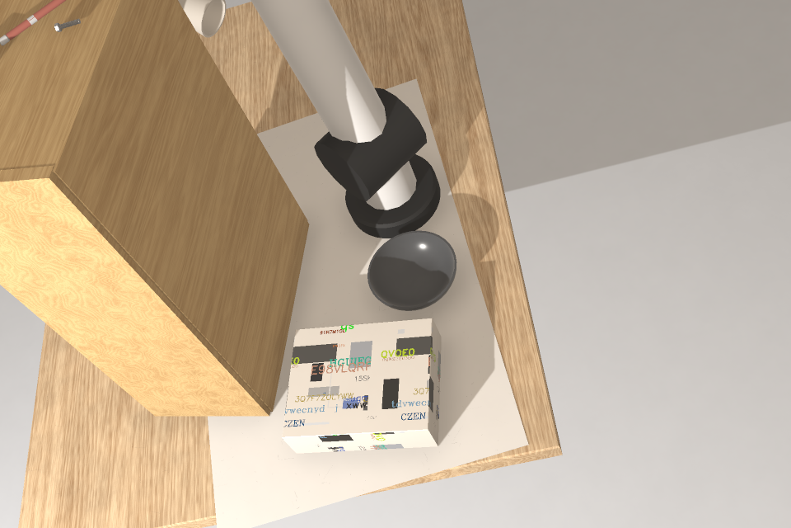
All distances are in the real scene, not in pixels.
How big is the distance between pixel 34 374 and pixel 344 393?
4.534ft

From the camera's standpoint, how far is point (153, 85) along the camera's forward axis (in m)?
0.997

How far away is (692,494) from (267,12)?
1.187m

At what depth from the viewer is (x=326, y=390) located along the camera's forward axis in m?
1.189

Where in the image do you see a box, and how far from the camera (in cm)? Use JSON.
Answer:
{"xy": [364, 387], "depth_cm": 117.7}

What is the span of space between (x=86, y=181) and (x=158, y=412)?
1.655 ft

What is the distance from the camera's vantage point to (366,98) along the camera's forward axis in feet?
3.936

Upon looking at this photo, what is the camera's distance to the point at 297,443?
1.182 m

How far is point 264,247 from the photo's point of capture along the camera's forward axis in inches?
49.46

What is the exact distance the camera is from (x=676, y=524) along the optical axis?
1.694 m

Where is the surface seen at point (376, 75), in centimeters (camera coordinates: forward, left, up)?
(155.6, 3.3, 31.7)

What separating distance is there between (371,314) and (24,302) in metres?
0.463

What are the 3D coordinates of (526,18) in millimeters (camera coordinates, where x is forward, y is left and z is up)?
(2496, -355, 662)

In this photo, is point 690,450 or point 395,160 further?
point 690,450

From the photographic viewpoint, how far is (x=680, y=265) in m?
1.976

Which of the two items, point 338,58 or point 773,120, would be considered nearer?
point 338,58

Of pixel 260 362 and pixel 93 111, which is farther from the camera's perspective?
pixel 260 362

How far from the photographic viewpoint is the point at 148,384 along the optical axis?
120.6cm
